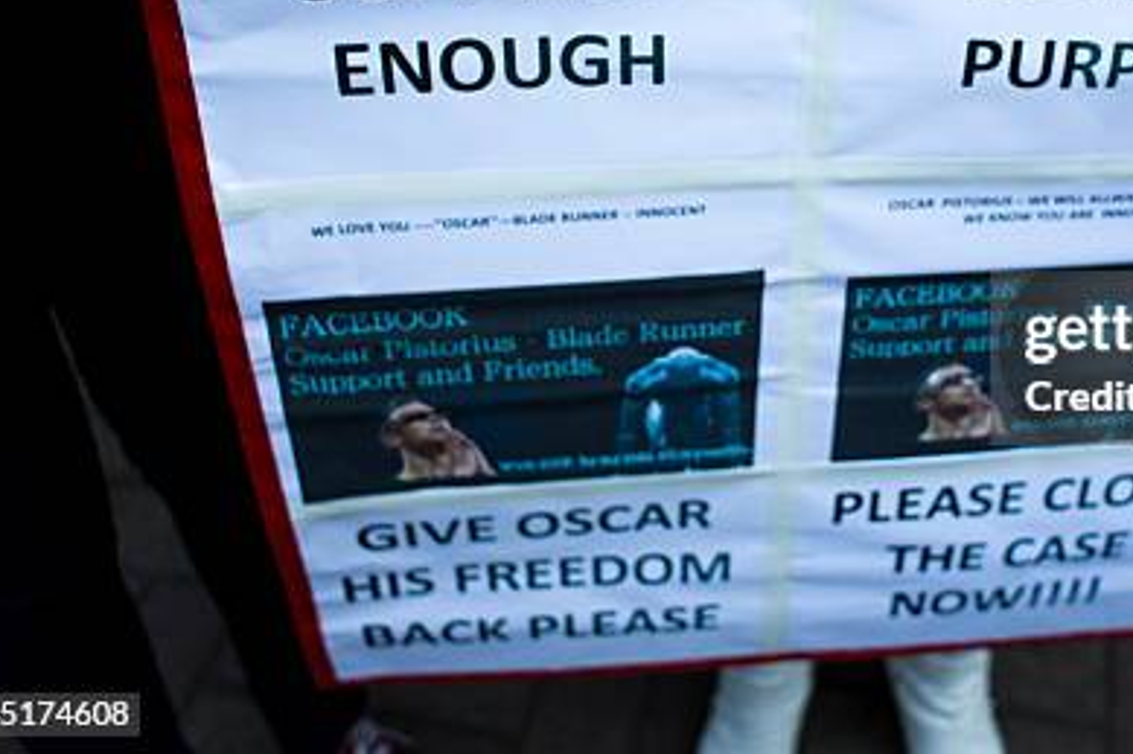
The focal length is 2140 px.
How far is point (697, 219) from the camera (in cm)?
108.9
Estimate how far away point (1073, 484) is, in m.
1.25
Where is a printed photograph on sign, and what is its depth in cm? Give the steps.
Location: (516, 385)
Edges: (283, 397), (755, 368)
Span in pixels = sqrt((755 - 283)^2 + (397 - 368)^2) = 473 px
Physical span: about 25.2 cm
Distance = focal length * physical span / span in pixels = 2140 * 25.2 / 473 = 114.0 cm
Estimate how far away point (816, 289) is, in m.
1.13
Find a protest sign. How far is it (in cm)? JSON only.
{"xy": [744, 184], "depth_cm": 108.3}
